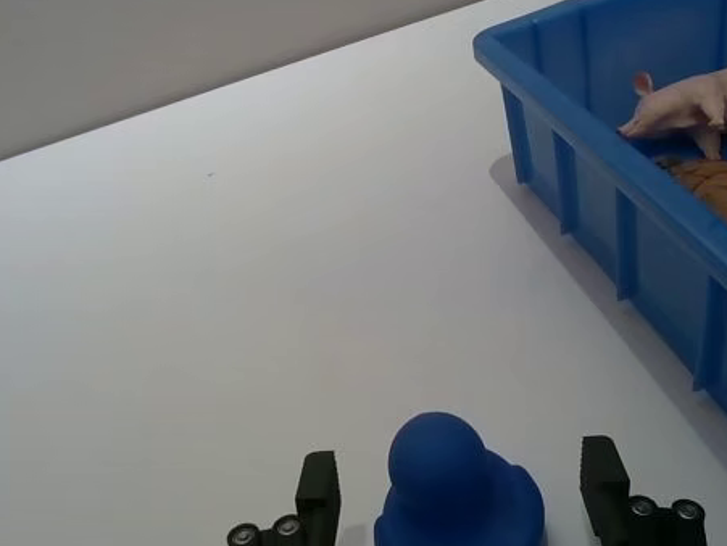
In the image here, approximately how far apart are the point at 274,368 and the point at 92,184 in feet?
0.717

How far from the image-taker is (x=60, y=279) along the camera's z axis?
327 mm

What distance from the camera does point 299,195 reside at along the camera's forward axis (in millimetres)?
333

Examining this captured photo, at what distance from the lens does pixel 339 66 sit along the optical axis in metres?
0.442

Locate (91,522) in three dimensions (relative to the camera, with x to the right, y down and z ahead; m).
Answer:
(-0.085, 0.079, 0.211)

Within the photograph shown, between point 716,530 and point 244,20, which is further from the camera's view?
point 244,20

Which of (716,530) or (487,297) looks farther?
(487,297)

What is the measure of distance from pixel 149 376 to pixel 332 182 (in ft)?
0.443

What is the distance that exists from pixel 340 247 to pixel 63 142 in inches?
10.28

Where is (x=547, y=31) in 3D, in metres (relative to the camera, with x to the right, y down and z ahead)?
(0.078, -0.103, 0.259)

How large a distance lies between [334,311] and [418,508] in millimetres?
123

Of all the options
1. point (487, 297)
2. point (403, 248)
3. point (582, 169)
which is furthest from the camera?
point (403, 248)

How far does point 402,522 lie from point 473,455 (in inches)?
1.04

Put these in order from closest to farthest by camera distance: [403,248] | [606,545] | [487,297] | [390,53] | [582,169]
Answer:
[606,545] < [582,169] < [487,297] < [403,248] < [390,53]

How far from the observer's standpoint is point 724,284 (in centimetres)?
13.7

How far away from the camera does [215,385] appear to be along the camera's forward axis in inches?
9.57

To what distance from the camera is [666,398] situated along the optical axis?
0.192 meters

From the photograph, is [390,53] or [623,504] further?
[390,53]

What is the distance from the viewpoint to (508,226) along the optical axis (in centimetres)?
27.3

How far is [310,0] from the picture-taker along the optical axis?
47.1 centimetres

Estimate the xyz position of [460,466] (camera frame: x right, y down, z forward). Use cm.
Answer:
(2.3, 4.5, 14.8)

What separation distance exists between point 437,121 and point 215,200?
130mm

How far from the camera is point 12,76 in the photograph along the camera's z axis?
46.1cm
